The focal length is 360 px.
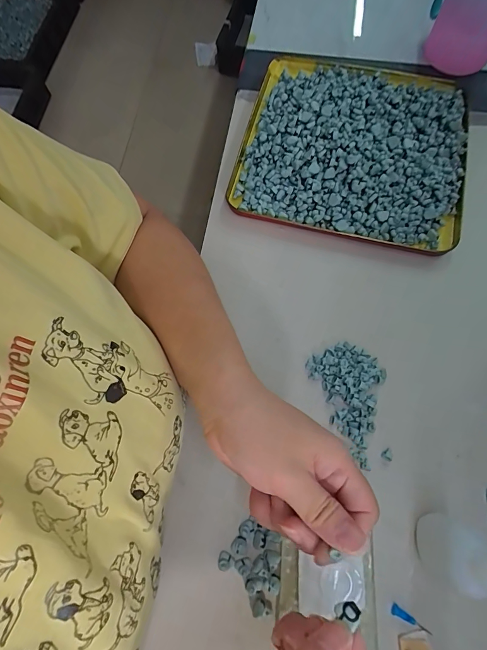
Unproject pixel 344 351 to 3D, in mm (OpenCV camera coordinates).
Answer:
(92, 24, 325)

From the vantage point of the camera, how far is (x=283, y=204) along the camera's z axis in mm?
374

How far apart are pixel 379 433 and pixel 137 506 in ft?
0.667

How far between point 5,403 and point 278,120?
1.276 ft

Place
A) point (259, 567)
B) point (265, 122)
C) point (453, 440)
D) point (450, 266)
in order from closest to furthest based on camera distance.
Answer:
1. point (259, 567)
2. point (453, 440)
3. point (450, 266)
4. point (265, 122)

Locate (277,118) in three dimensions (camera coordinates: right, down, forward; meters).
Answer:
(0.039, -0.237, 0.410)

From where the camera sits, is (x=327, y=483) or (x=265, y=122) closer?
(x=327, y=483)

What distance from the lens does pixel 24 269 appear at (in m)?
0.192

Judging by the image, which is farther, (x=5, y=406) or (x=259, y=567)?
(x=259, y=567)

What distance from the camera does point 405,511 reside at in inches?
11.22

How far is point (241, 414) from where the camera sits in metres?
0.212

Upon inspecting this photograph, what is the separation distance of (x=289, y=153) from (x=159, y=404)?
0.962 feet

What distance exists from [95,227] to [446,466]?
0.338 meters

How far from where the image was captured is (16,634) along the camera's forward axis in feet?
0.510

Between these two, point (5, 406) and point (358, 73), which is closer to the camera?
point (5, 406)

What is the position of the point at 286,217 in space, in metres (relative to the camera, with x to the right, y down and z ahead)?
(0.044, -0.110, 0.367)

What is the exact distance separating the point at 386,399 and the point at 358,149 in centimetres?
25.3

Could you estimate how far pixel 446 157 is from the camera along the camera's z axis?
0.388 meters

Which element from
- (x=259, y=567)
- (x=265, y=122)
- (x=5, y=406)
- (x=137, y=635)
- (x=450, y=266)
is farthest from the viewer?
(x=265, y=122)

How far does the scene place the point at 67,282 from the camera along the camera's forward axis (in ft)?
0.697

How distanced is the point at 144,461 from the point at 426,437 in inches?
9.24

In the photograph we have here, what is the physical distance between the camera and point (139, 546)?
0.703 ft

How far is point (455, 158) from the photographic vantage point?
388 millimetres
